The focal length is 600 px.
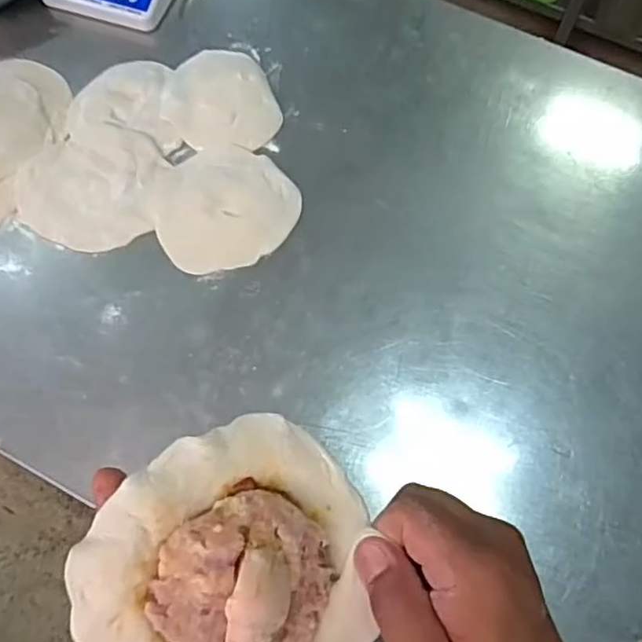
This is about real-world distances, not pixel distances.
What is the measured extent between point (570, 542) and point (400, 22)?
2.055 feet

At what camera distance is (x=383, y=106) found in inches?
27.45

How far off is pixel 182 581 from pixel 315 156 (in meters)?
0.505

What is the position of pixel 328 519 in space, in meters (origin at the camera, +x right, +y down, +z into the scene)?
(0.005, 0.099, 0.304)

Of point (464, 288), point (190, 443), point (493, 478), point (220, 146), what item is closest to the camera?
point (190, 443)

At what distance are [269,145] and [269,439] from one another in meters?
0.458

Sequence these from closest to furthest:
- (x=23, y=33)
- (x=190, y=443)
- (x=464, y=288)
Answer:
(x=190, y=443)
(x=464, y=288)
(x=23, y=33)

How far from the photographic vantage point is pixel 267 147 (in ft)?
2.230

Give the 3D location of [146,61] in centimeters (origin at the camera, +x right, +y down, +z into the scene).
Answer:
(-20.6, -30.9, 71.7)

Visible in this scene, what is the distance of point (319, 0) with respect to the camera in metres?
0.764

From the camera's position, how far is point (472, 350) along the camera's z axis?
593 millimetres

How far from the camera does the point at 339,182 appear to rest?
660mm

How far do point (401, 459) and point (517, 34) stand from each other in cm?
54.5

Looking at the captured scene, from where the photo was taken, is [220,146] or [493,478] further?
[220,146]

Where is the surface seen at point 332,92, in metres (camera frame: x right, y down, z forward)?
(0.014, -0.274, 0.709)

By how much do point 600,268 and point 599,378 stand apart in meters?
0.121

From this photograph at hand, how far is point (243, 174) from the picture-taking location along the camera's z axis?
0.661 m

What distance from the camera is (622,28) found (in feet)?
5.073

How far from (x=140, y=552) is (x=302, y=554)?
0.072 meters

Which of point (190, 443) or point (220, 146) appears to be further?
point (220, 146)

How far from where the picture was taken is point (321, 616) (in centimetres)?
29.4

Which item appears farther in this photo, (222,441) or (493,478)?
(493,478)

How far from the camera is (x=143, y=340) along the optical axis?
61.0cm
